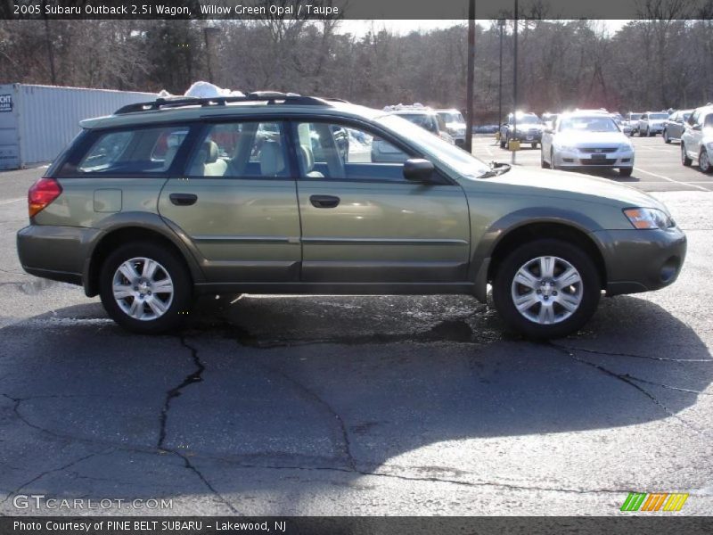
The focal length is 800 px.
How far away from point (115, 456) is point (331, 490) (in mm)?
1185

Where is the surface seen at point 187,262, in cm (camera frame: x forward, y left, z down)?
(618, 130, -4)

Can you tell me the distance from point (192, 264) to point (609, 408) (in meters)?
3.23

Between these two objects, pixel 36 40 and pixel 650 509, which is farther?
pixel 36 40

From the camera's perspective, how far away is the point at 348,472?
3.87 m

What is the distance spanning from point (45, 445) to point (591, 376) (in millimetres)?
3270

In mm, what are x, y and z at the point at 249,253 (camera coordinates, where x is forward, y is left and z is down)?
(6066, 810, -104)

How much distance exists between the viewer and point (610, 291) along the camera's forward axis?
19.2ft

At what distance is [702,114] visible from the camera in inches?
785

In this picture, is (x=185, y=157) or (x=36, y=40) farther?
(x=36, y=40)

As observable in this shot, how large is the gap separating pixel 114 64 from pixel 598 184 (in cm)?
4407

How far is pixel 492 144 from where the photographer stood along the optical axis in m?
44.0

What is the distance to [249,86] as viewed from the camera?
55188 mm

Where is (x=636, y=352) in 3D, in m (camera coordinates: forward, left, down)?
(5.57, -1.94, 0.59)

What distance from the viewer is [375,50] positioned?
73500mm

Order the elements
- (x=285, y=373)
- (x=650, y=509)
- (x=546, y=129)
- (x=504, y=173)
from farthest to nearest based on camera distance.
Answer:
(x=546, y=129) → (x=504, y=173) → (x=285, y=373) → (x=650, y=509)

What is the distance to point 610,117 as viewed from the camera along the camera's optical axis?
65.2 ft

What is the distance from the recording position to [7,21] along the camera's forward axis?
40.3 metres

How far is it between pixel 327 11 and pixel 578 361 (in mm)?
39154

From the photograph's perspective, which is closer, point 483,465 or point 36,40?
point 483,465

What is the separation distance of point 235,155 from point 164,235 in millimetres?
823

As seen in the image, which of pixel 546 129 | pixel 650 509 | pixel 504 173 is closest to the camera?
pixel 650 509

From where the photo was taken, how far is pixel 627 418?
14.6ft
